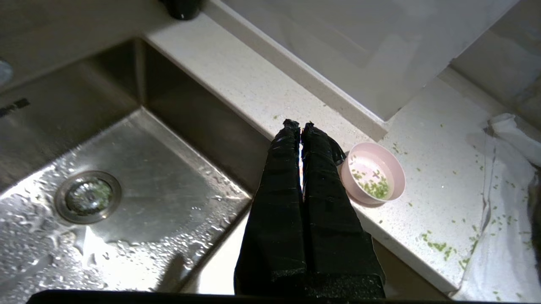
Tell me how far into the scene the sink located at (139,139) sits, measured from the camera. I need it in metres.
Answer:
0.665 m
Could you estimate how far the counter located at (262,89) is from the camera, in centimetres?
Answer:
57.6 cm
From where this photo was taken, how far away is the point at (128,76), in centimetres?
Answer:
60.4 cm
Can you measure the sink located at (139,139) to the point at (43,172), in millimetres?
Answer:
197 mm
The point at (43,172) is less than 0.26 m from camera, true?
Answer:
no
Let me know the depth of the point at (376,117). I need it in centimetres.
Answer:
58.6 cm
